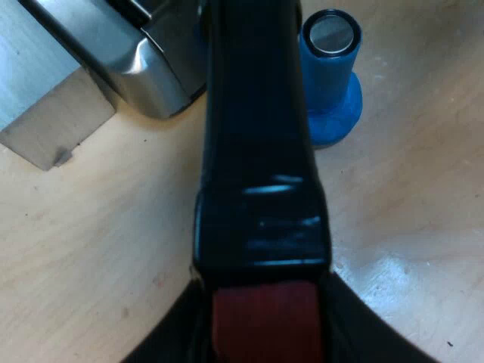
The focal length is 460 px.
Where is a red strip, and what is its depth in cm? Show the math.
Location: (265, 323)
Opposite edges: (212, 322), (320, 322)
Span in the image = 320 - 212 = 108 px
True span ≈ 1.9 cm
Depth = focal length * true span / span in the image = 460 * 1.9 / 108 = 8.1 cm
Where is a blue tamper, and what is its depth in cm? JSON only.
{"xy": [330, 37], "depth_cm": 19.2}
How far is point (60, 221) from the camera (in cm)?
24.7
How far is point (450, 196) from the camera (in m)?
0.24
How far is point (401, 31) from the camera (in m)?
0.27
